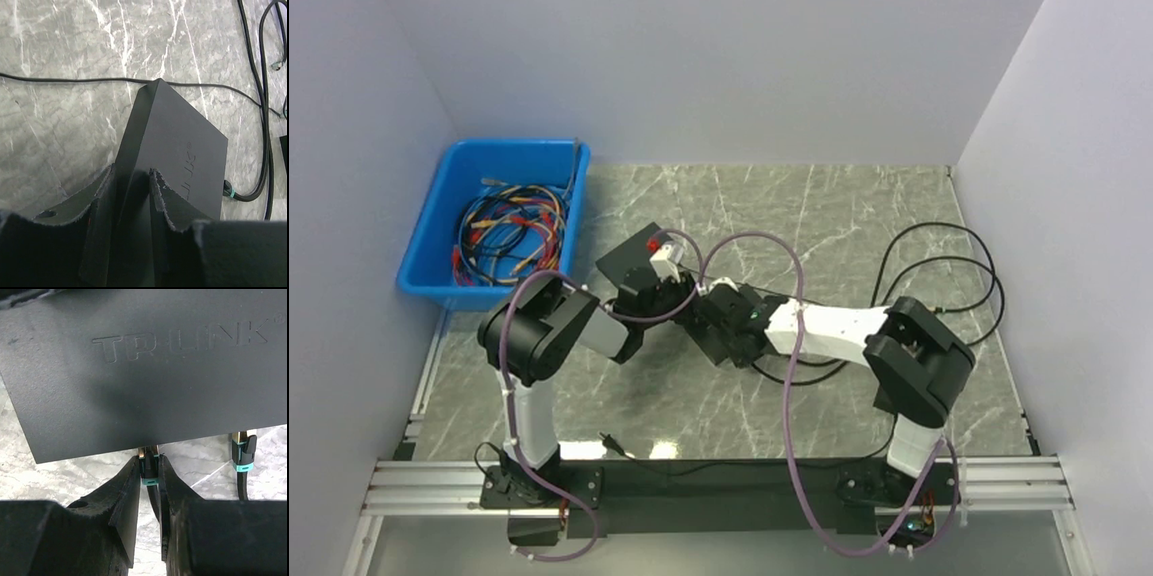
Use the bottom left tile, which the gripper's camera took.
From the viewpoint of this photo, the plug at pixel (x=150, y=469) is fourteen centimetres away.
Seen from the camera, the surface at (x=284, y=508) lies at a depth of three centimetres.
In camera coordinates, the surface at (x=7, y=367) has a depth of eleven centimetres.
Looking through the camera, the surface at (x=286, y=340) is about ten centimetres away.
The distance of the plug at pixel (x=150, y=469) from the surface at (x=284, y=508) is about eleven centimetres.
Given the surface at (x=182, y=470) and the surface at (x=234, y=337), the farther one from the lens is the surface at (x=182, y=470).
